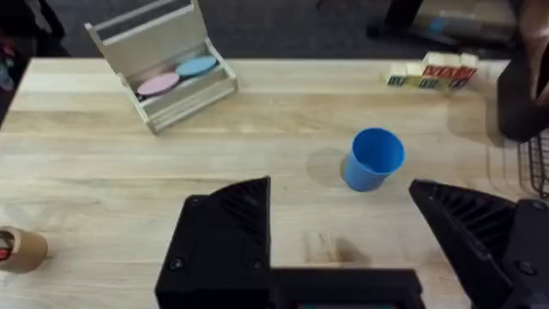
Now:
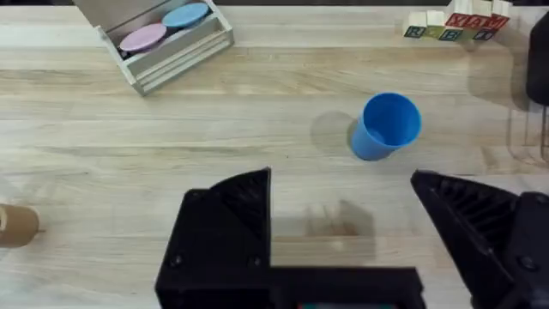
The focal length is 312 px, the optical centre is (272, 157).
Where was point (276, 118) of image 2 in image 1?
[275, 152]
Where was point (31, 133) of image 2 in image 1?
[49, 166]
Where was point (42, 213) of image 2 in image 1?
[51, 240]
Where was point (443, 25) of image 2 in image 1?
[420, 75]
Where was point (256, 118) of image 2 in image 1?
[257, 153]
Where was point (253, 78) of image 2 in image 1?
[255, 118]
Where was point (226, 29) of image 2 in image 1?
[231, 77]
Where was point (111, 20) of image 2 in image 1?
[131, 68]
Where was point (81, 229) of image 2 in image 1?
[88, 255]
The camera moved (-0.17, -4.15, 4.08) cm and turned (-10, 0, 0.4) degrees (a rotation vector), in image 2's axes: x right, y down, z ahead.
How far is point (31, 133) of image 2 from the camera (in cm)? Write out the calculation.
In image 1: (49, 166)
Lens distortion: small
Without the rotation = (49, 166) rotated by (10, 0, -0.4) degrees = (47, 113)
Parallax in y = 113 − 133 = -20 px
Pixels from centre = 113 − 157 = -44 px
Depth = (focal length × move down − pixels from centre × move ahead) ÷ parallax = (312 × (-4.15) − (-44) × 4.08) ÷ (-20) = (-1294.8 − (-179.52)) ÷ (-20) = -1115.28 ÷ (-20) = 55.8 cm
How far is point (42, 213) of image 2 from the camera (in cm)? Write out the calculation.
In image 1: (51, 240)
Lens distortion: small
Without the rotation = (51, 240) rotated by (10, 0, -0.4) degrees = (58, 185)
Parallax in y = 185 − 213 = -28 px
Pixels from centre = 185 − 157 = 28 px
Depth = (focal length × move down − pixels from centre × move ahead) ÷ parallax = (312 × (-4.15) − 28 × 4.08) ÷ (-28) = (-1294.8 − 114.24) ÷ (-28) = -1409.04 ÷ (-28) = 50.3 cm
